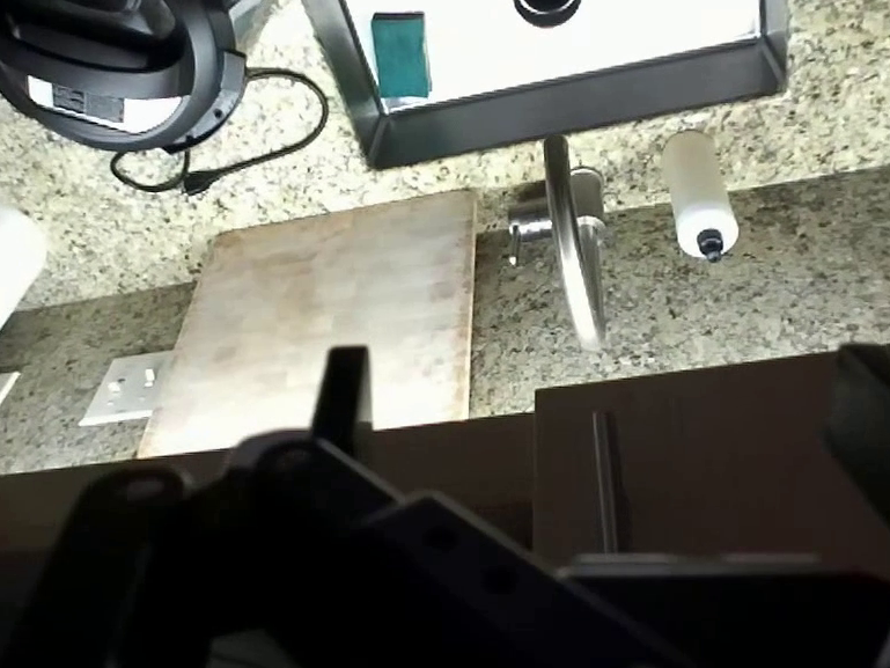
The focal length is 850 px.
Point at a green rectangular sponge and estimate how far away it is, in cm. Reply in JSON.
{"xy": [398, 28], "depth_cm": 112.9}
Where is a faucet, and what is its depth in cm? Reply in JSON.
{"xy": [563, 217], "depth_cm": 74.8}
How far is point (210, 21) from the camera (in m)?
0.760
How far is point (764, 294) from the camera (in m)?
0.932
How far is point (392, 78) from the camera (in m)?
1.176
